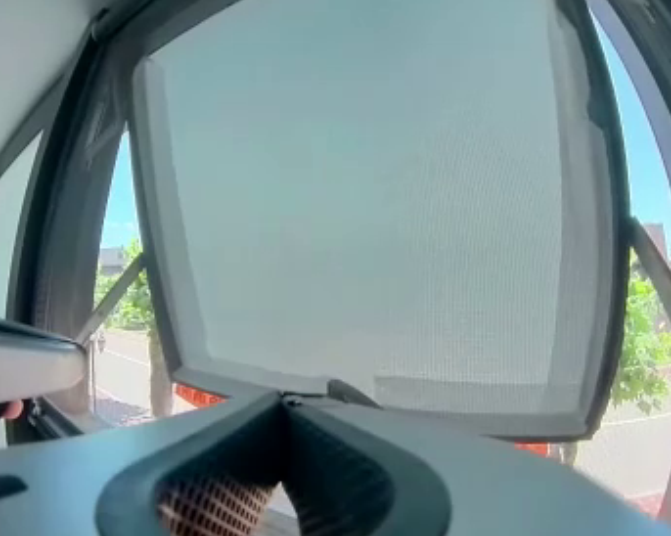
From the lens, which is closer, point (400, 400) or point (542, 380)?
point (542, 380)

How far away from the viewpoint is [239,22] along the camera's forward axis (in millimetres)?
411

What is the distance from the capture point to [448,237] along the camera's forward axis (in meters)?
0.397

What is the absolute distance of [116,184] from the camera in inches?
19.60

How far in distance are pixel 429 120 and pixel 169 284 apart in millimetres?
580

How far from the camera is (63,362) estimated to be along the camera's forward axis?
10.2 cm

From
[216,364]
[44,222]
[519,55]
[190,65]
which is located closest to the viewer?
[519,55]

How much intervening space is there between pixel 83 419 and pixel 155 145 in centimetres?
55.9

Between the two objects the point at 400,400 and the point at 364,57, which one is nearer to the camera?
the point at 364,57

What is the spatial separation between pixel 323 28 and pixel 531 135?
0.338 metres

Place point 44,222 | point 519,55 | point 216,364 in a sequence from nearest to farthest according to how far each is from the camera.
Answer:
point 519,55 < point 44,222 < point 216,364

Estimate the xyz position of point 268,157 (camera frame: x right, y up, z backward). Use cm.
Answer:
(-10.6, 18.2, -45.4)

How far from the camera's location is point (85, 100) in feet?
1.273

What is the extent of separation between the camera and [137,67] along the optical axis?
1.517 ft

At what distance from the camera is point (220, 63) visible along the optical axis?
17.34 inches

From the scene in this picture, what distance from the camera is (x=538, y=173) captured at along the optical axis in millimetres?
339

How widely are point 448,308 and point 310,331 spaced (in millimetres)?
223

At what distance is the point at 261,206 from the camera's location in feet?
1.566

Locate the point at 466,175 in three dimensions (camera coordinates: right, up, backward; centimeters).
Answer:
(17.5, 11.8, -37.1)

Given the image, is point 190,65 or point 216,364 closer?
point 190,65

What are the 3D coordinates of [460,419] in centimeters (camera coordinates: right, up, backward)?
(19.5, -23.1, -42.8)

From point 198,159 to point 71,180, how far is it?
243 millimetres

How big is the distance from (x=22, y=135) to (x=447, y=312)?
1541 millimetres
